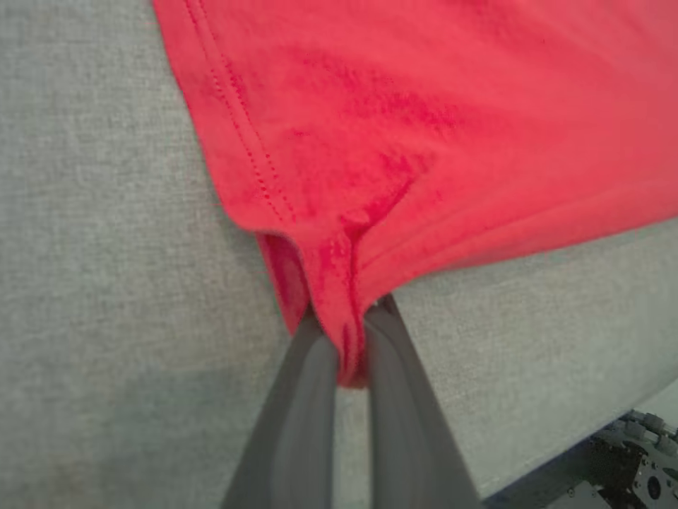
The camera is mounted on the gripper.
depth check: pixel 50,336 vs the red cloth seen at 454,127, which is farther
Reply in plain English.
Answer:
In terms of distance to the camera, between pixel 50,336 and the red cloth seen at 454,127 the larger belongs to the red cloth seen at 454,127.
Need to know how much deeper pixel 458,191 is than pixel 150,133. Report lengths in cm. Reply in plain English.
Answer:
Subtracting the depth of pixel 150,133 from that of pixel 458,191 gives 2.3 cm.
So how far is pixel 150,133 from the red cloth seen at 454,127, in cm? Reply in plain English.
Answer:
Pixel 150,133 and the red cloth seen at 454,127 are 11.3 cm apart.
